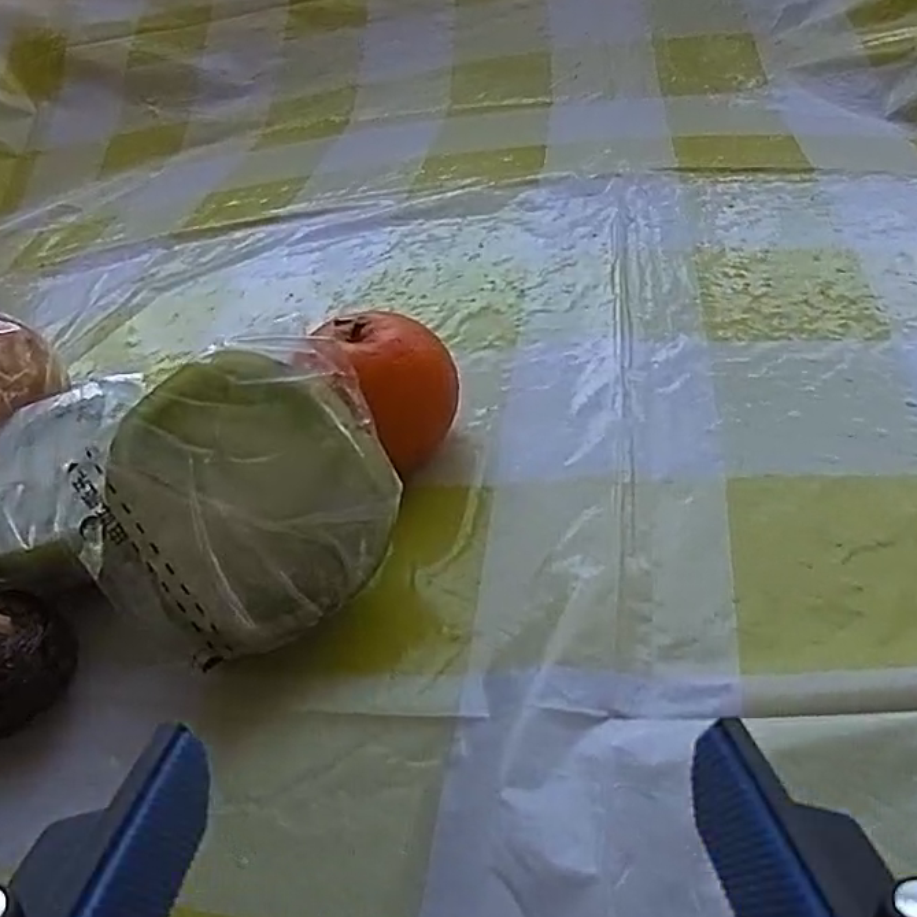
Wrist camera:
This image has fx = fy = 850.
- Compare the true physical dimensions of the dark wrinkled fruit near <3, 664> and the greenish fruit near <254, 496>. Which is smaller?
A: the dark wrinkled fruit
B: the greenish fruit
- A
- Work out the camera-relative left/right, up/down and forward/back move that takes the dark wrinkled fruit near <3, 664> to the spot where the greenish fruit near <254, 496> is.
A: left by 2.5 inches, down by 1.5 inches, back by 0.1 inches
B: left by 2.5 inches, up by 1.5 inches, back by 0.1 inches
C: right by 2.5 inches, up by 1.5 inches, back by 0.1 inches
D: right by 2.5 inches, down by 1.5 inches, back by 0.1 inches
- C
